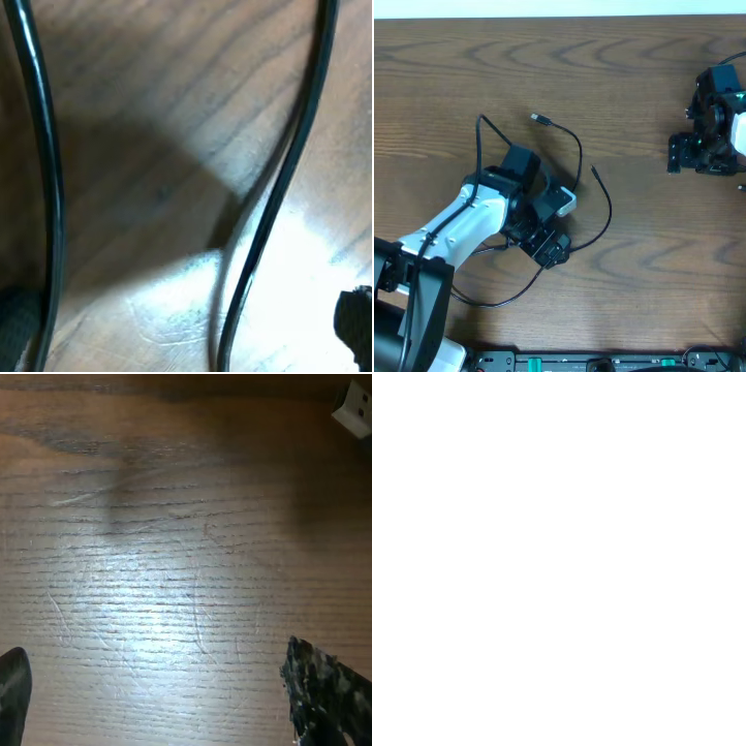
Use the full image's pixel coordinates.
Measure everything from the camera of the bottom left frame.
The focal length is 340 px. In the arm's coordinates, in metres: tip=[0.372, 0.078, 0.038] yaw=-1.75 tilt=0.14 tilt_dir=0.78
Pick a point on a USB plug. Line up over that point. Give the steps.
USB plug: pixel (360, 408)
Where the gripper would land: (162, 602)
Offset right in the picture ≈ 0.056 m
Offset up in the picture ≈ 0.072 m
Picture right, in the arm's axes = (cos(yaw), sin(yaw)) = (cos(-1.75), sin(-1.75)) = (-0.178, -0.984)
Picture up, in the arm's axes = (-sin(yaw), cos(yaw)) = (0.984, -0.178)
Move = offset right · picture right + offset up · picture up = 0.056 · (-0.178, -0.984) + 0.072 · (0.984, -0.178) = (0.061, -0.068) m
Goal = tip + move = (0.372, 0.078) + (0.061, -0.068) = (0.433, 0.010) m
Distance to move = √(0.061² + (-0.068)²) = 0.091 m
Lined up to begin with (within 0.02 m)? 0.091 ≥ 0.02, so no
